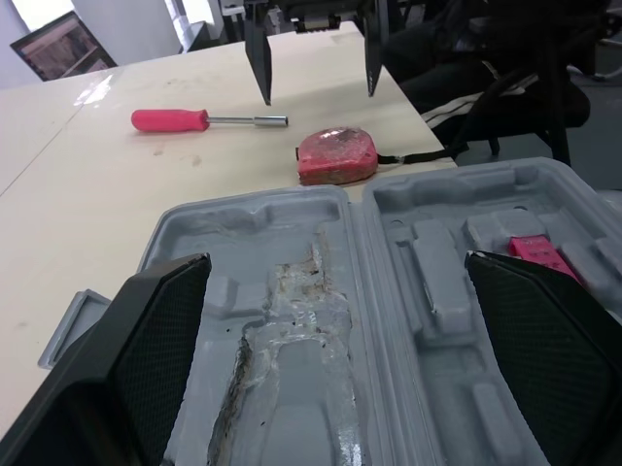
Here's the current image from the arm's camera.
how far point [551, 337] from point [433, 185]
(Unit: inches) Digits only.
6.6
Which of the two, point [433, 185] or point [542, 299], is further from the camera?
point [433, 185]
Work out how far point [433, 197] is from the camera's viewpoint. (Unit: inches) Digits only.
9.1
